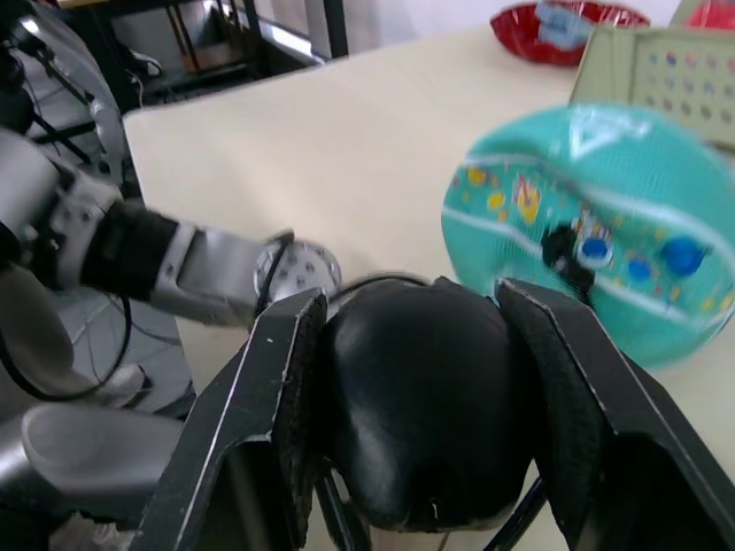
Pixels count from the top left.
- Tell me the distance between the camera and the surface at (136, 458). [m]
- Somewhere near 0.409 m.
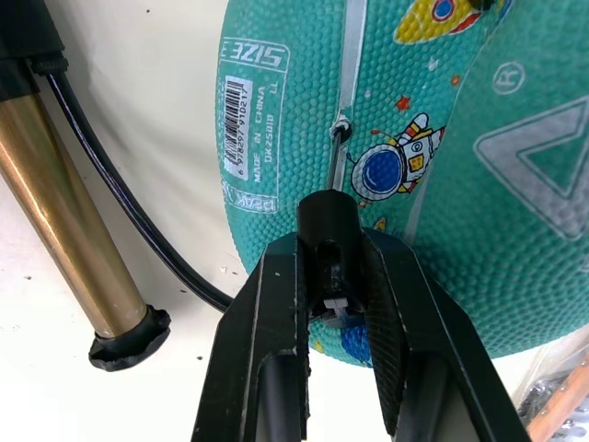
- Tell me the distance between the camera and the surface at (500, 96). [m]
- Somewhere near 0.070 m.
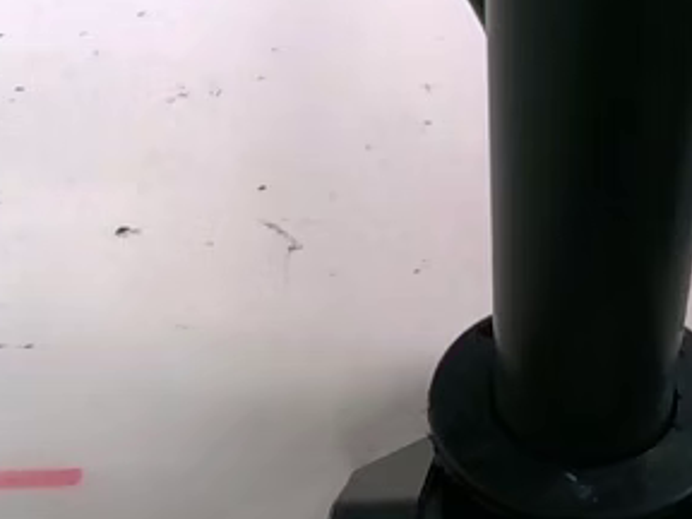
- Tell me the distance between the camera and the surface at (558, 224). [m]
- Somewhere near 0.067 m.
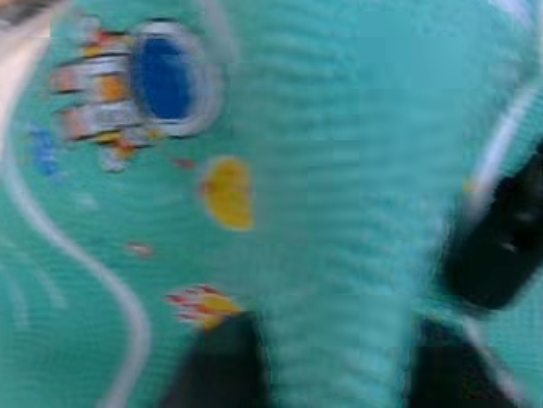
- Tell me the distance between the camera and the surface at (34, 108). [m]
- Somewhere near 0.135 m.
